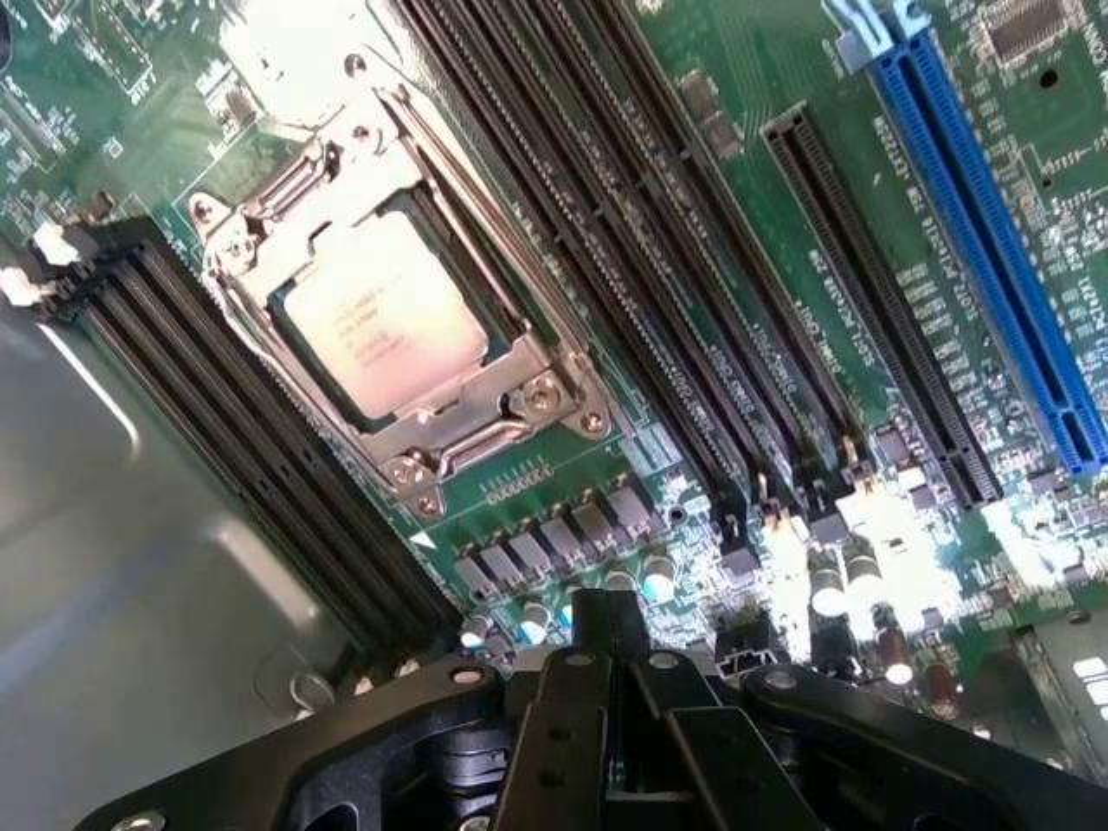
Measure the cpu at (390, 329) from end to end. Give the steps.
Actual size ≈ 3.9 cm
Edge pixels: (333, 248), (432, 388)
Size in the image = sqrt((432 - 333)^2 + (388 - 248)^2) = 171 px
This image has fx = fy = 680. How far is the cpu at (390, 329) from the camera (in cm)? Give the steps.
Depth = focal length * actual size / size in the image = 680 * 3.9 / 171 = 15.5 cm
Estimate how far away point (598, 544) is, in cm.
18.0
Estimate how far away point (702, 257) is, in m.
0.14
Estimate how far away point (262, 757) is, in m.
0.08
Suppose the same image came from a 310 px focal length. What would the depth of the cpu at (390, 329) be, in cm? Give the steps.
Depth = focal length * actual size / size in the image = 310 * 3.9 / 171 = 7.1 cm
